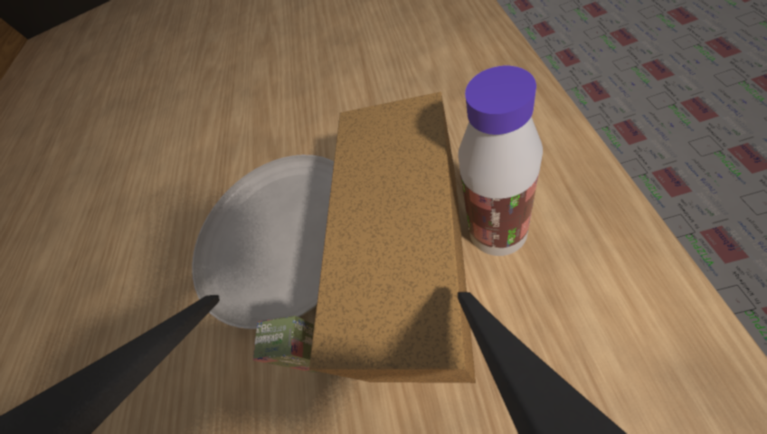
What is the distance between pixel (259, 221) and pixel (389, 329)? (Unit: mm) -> 226 millimeters.
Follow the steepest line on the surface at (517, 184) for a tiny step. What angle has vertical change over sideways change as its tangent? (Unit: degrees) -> 89 degrees.
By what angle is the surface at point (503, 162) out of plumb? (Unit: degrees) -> 18 degrees.
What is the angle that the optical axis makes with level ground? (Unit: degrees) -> 57 degrees.
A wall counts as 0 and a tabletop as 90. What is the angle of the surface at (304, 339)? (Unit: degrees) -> 0 degrees.
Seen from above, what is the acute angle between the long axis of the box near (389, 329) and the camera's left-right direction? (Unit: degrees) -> 89 degrees.
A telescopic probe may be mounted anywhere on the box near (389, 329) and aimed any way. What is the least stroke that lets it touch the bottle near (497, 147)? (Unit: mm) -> 6 millimeters.
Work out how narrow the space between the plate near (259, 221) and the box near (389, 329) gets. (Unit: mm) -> 5 millimeters.
